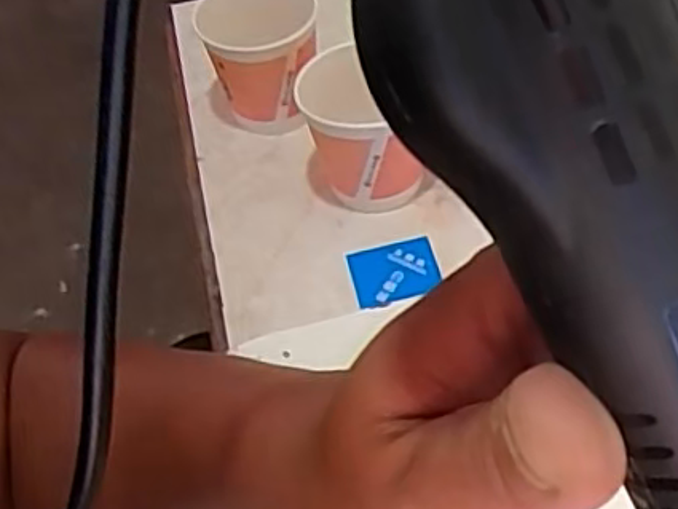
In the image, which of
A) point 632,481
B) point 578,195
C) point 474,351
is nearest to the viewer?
point 578,195

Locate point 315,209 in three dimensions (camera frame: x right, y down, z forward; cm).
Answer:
(-1.3, -2.5, 49.1)

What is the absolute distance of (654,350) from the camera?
0.390ft

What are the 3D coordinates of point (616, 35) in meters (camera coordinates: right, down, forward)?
(0.034, -0.027, 0.107)

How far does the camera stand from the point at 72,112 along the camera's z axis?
1419mm

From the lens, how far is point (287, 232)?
0.483 m

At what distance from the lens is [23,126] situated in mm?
1449

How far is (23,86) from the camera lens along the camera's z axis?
1.456 m

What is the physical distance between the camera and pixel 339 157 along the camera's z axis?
0.501m

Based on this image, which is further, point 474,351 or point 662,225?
point 474,351

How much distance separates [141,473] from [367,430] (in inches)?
6.02

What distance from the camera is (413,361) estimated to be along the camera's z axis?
0.171 m

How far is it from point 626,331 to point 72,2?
5.704 feet

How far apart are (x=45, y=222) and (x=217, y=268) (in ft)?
3.487

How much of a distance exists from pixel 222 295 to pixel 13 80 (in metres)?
1.135

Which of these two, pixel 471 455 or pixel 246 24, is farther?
pixel 246 24

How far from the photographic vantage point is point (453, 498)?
0.157 metres

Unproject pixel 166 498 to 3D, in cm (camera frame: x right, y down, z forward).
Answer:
(-5.7, 8.2, 30.6)

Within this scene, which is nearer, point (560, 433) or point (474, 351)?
point (560, 433)

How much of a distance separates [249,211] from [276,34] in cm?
9.8

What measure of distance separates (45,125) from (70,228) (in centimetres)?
16.8

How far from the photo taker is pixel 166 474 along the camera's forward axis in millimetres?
299

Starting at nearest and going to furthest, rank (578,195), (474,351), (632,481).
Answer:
(578,195)
(632,481)
(474,351)
